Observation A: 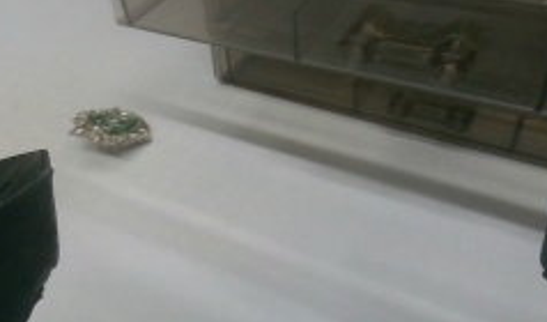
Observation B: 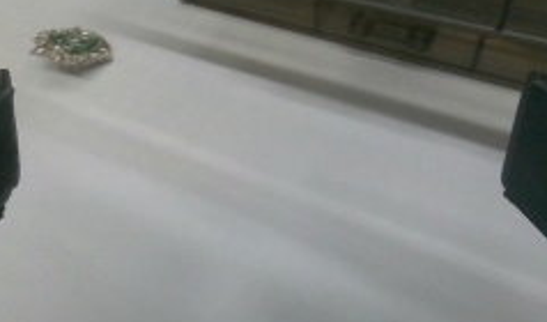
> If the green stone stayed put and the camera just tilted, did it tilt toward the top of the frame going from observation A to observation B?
No
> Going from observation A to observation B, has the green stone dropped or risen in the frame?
Risen
